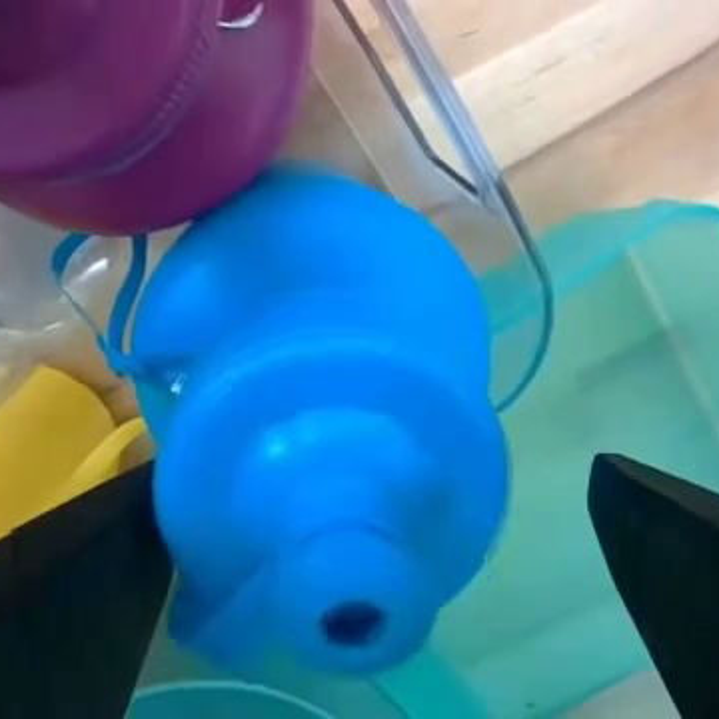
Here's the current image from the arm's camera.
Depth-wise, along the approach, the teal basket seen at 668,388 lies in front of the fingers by 17.2 cm.
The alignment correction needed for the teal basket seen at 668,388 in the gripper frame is 13.9 cm right and 5.3 cm down.
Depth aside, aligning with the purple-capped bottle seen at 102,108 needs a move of 3.5 cm left and 5.8 cm up.
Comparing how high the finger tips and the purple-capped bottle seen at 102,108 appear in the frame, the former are lower.
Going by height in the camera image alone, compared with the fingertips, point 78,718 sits lower.
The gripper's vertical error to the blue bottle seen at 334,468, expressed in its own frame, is 1.7 cm up.
